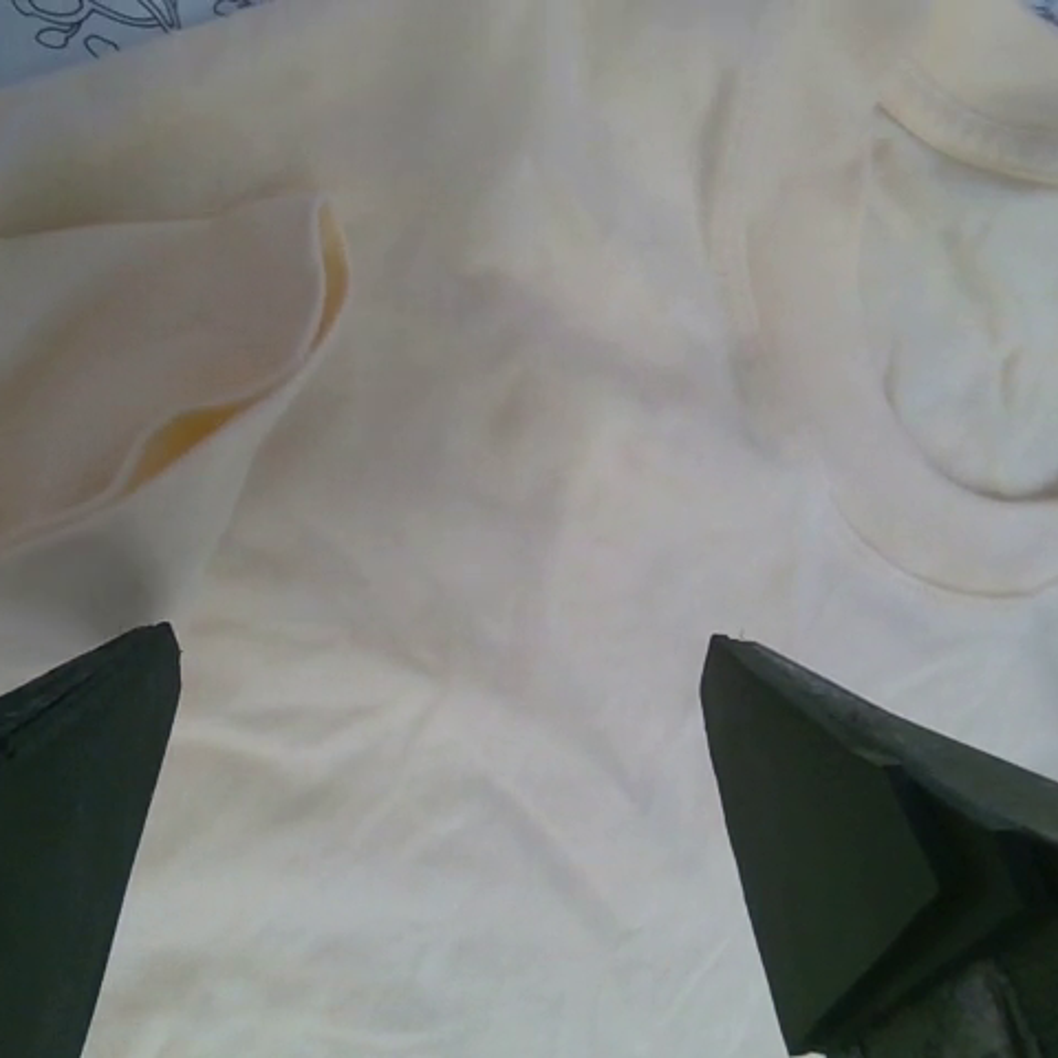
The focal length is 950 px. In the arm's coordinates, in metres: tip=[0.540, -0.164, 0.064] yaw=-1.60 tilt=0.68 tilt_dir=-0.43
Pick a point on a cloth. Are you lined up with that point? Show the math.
Cloth: pixel (558, 490)
Spot straight below the gripper: (367, 574)
Gap right in the image ≈ 0.042 m
Gap up in the image ≈ 0.015 m
Image right, in the arm's axes = (cos(yaw), sin(yaw)) = (cos(-1.60), sin(-1.60)) = (-0.029, -1.000)
Image up, in the arm's axes = (-sin(yaw), cos(yaw)) = (1.000, -0.029)
Move = gap right × image right + gap up × image up = 0.042 × (-0.029, -1.000) + 0.015 × (1.000, -0.029) = (0.014, -0.042) m
Target = tip + move = (0.540, -0.164) + (0.014, -0.042) = (0.554, -0.206) m
Length of the move = √(0.014² + (-0.042)²) = 0.044 m
Lined up (within 0.02 m)? 0.044 ≥ 0.02, so no
